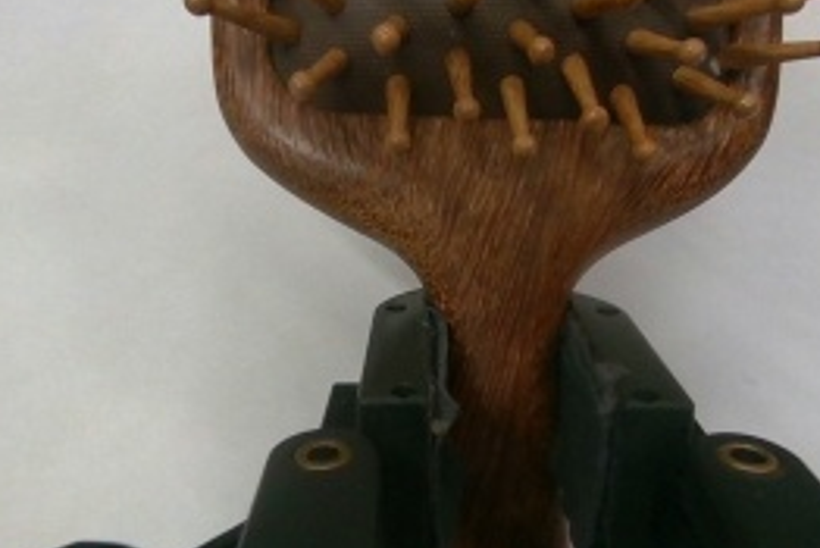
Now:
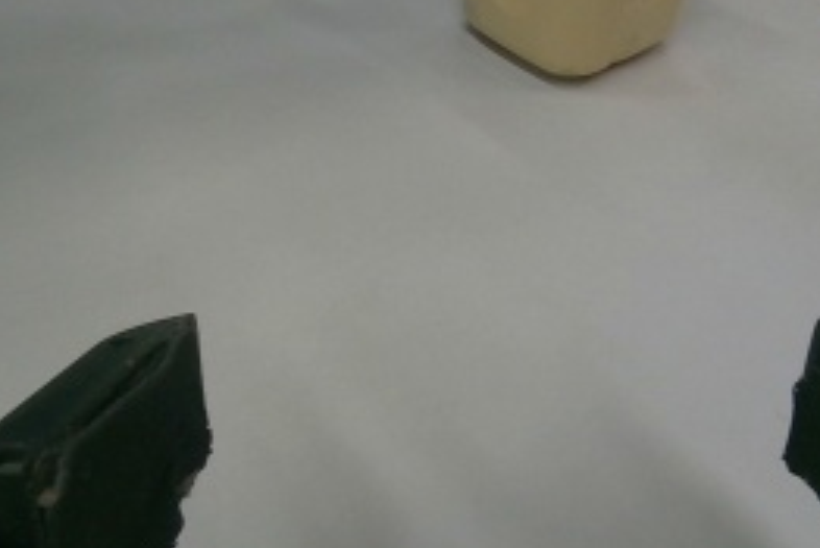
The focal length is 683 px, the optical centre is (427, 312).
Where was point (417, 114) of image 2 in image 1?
hidden
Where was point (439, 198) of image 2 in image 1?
hidden
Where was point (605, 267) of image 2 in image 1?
hidden
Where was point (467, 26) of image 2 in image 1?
out of view
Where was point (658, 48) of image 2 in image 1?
out of view
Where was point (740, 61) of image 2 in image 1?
out of view
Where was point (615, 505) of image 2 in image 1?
hidden
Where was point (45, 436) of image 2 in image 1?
on the gripper
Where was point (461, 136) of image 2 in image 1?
hidden
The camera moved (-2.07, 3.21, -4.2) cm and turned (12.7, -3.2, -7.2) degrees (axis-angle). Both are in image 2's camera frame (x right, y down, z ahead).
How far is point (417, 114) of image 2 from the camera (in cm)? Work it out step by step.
Same point in image 1: hidden, so can't triangulate
Depth by eye ≈ 28.7 cm
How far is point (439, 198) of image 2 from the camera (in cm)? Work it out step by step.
Same point in image 1: hidden, so can't triangulate
Depth by eye ≈ 25.2 cm
